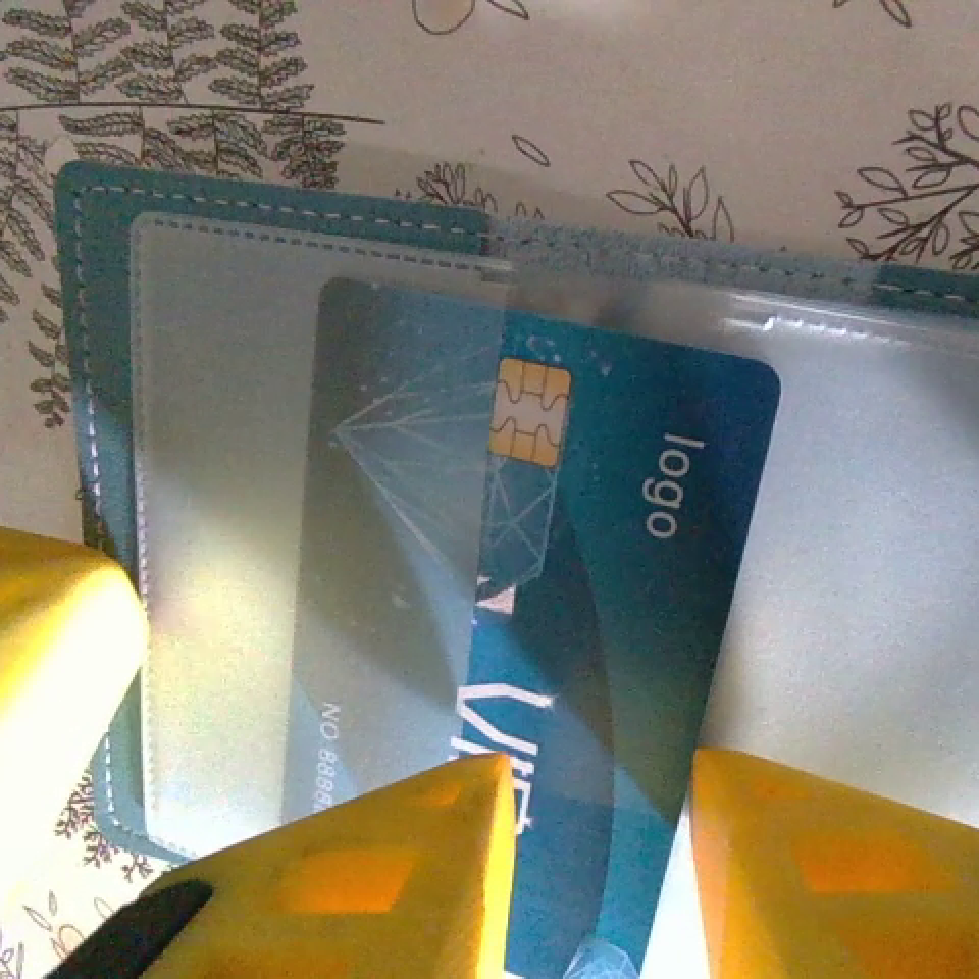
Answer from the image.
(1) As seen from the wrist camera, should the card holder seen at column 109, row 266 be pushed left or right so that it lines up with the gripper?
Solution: Right.
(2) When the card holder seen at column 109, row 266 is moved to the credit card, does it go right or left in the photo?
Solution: Right.
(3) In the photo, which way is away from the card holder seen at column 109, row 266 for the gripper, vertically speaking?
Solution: Down.
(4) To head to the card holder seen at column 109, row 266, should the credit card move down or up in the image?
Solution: Up.
